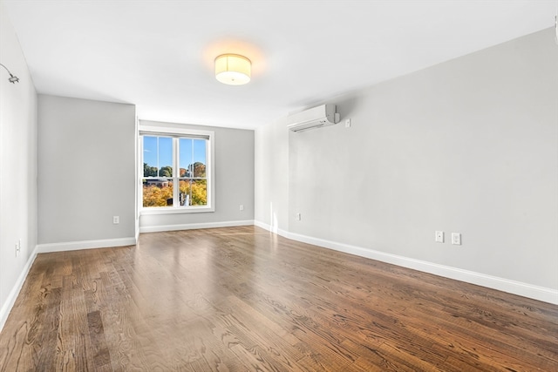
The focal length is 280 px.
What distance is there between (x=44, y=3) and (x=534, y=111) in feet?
12.9

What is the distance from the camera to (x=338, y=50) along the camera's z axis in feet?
9.06

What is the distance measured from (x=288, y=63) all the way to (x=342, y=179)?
1.84 metres

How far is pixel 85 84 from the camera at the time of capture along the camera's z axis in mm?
3676

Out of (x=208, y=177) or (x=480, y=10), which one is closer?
(x=480, y=10)

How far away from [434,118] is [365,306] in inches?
84.0

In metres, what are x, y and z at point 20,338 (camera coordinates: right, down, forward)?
(-1.61, 0.95, 1.78)

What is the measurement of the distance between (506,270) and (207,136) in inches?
221

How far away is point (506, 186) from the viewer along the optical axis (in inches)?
101

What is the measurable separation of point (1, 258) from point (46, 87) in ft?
9.23

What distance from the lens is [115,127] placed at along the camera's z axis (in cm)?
453

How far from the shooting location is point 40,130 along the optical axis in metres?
4.09

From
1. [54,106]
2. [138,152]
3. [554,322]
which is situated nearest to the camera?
[554,322]

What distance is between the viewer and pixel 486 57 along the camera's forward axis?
269 centimetres

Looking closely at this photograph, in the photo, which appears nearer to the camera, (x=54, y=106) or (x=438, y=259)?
(x=438, y=259)

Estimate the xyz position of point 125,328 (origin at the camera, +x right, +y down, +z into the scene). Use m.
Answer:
(-1.03, 0.95, 1.91)

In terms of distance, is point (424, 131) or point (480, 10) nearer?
point (480, 10)

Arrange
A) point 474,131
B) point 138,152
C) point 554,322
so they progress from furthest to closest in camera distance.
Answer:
point 138,152
point 474,131
point 554,322

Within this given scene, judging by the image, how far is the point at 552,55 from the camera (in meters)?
2.32

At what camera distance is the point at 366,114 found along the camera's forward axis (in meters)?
3.80

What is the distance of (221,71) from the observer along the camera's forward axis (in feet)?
9.12

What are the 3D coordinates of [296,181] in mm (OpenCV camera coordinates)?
(317, -77, 5047)

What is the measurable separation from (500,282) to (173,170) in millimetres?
5694
